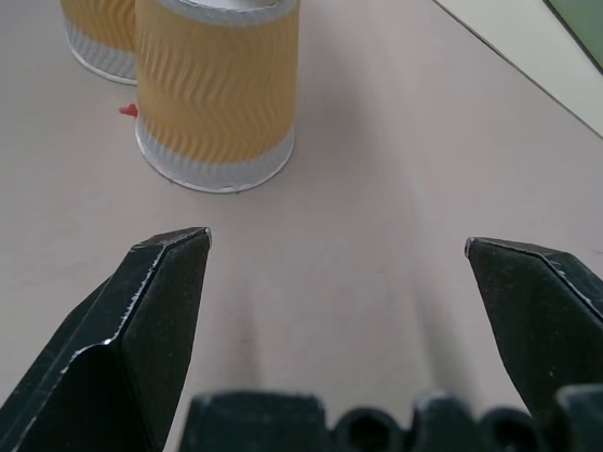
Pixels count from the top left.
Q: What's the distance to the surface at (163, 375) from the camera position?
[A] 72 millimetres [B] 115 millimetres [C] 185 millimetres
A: [A] 72 millimetres
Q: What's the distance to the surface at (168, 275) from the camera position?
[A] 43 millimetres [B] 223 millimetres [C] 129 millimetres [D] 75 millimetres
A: [D] 75 millimetres
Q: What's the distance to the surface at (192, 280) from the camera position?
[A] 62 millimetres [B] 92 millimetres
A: [B] 92 millimetres
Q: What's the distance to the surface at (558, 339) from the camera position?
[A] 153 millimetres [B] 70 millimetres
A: [B] 70 millimetres
